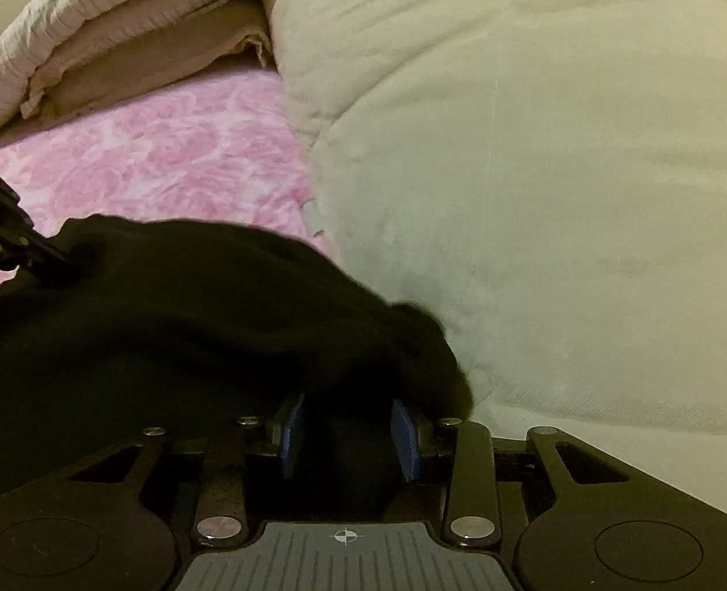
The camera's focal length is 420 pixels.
the depth at the point at [76, 30] (inches)? No need to be exact. Digits only. 18
The point at [373, 26] or the point at [249, 171], farther from camera? point at [249, 171]
Estimate depth: the point at [641, 392]. I need it in inches. No need to be exact. Digits only. 5
How distant is the point at [76, 30] from the point at [373, 26] (inches)? No need to be exact. Digits only. 21
Where along the depth axis is the point at [553, 187], counting from the camera (inches)? No need to be exact. Digits only. 6
does the point at [554, 194] sit closer to the lens than the point at [227, 18] does
(Y/N) Y
